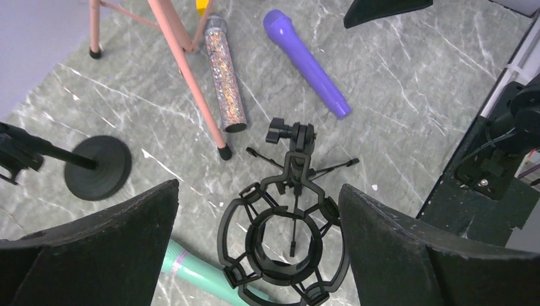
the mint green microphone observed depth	385 mm
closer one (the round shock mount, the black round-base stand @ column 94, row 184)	the round shock mount
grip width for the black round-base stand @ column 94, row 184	113 mm
